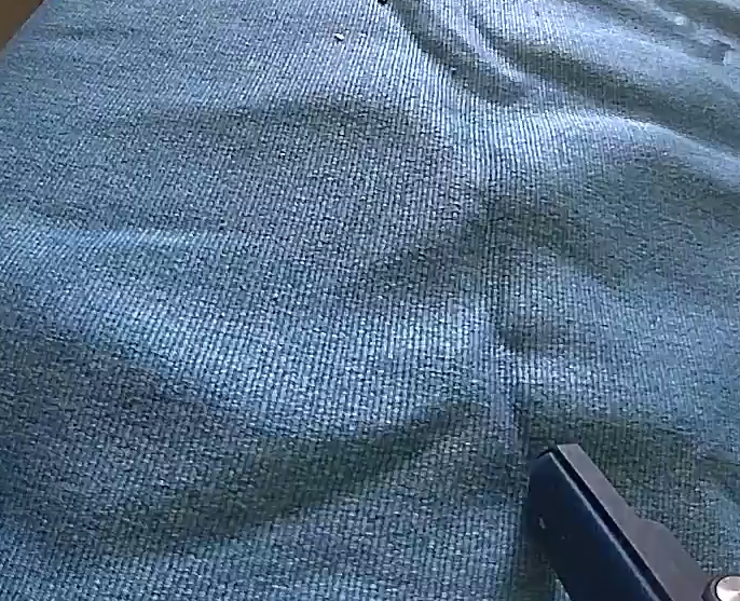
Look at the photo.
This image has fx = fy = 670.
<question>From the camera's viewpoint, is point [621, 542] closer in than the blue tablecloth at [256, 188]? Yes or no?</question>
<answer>yes</answer>
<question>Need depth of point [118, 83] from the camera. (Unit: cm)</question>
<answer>16.1</answer>
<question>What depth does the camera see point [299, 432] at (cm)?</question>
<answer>11.8</answer>
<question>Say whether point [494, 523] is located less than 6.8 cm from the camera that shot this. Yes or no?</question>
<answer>no</answer>
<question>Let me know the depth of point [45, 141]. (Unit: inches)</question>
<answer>5.7</answer>
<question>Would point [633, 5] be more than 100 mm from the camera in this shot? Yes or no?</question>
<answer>yes</answer>
